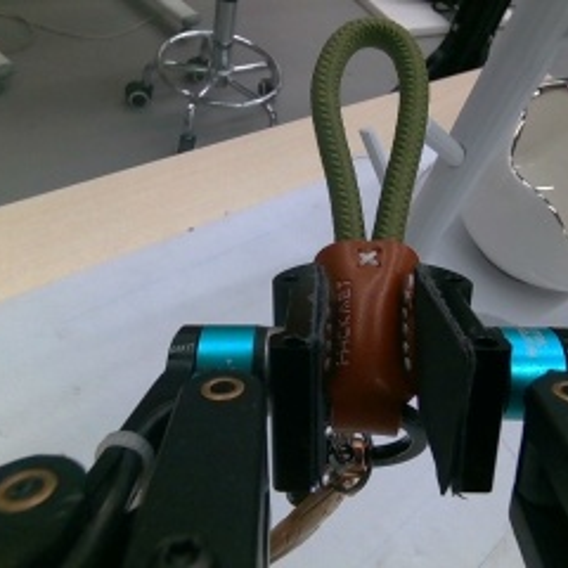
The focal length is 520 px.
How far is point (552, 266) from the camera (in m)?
0.30
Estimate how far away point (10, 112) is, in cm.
121.5
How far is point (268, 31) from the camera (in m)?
1.70
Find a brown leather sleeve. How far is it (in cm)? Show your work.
Pixel: (368, 266)
Edges: (368, 242), (368, 431)
Span in the image = 431 - 242 = 189 px
Physical span: about 3.8 cm
Depth = focal length * physical span / span in the image = 520 * 3.8 / 189 = 10.5 cm
